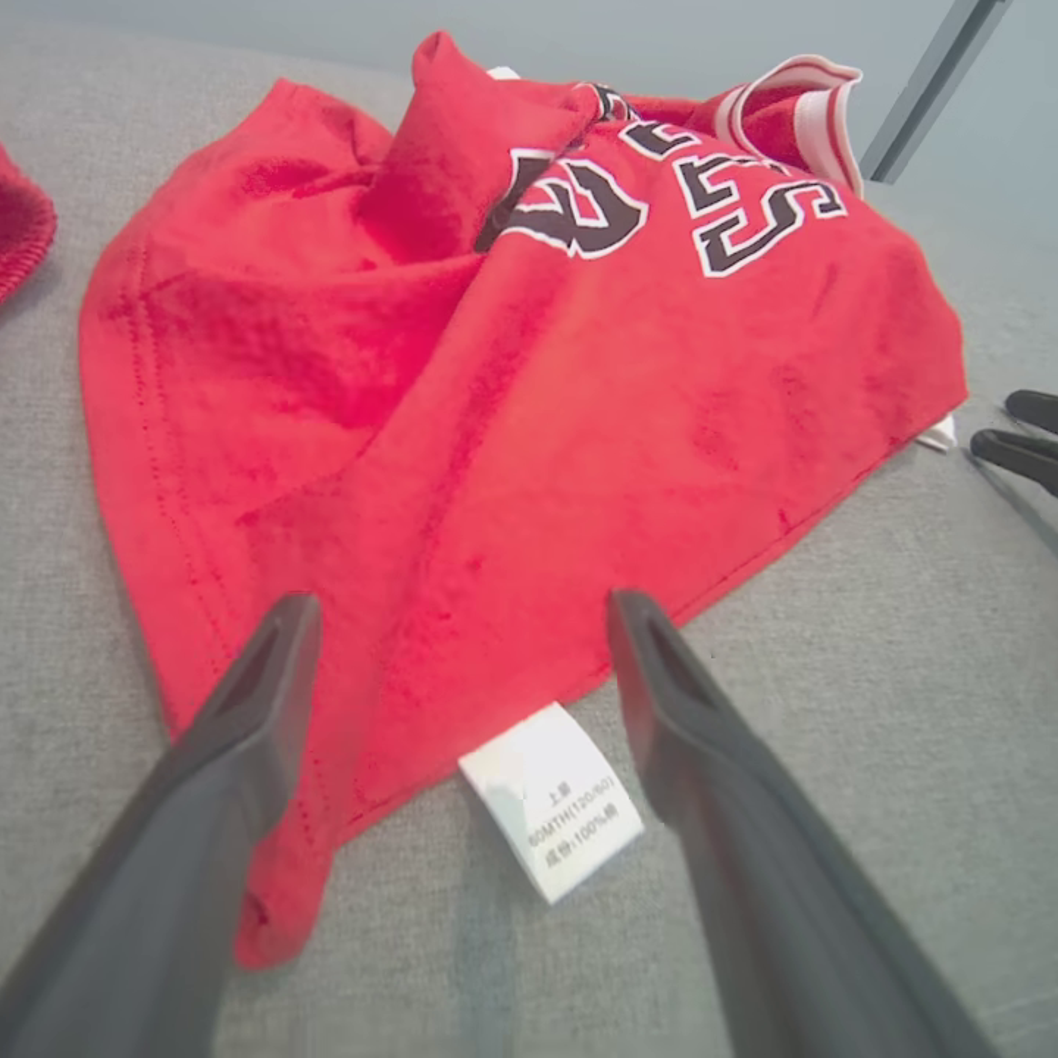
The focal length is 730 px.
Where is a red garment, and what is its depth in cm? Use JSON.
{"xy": [453, 435], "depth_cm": 18.3}
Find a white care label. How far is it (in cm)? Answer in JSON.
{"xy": [544, 781], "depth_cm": 14.3}
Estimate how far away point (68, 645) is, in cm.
13.8
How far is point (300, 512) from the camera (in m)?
0.17
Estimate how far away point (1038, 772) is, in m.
0.19
